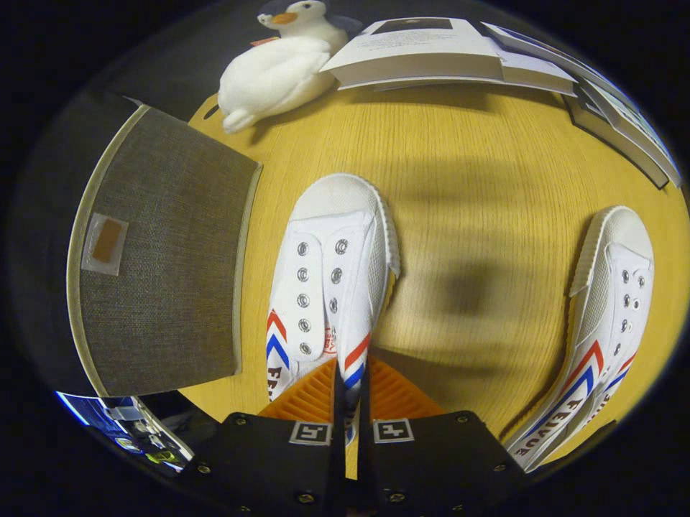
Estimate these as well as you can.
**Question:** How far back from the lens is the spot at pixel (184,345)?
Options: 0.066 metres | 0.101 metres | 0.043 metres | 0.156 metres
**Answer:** 0.156 metres

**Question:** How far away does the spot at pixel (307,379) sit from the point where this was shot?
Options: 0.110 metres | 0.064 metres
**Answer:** 0.110 metres

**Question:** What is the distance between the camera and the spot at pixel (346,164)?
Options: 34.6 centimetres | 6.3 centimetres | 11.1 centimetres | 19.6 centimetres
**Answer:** 19.6 centimetres

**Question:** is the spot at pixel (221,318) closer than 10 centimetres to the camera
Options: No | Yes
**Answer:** No

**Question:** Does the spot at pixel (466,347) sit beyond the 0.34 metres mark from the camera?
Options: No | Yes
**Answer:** No

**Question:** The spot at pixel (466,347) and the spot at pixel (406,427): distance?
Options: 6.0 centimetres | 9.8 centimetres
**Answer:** 9.8 centimetres

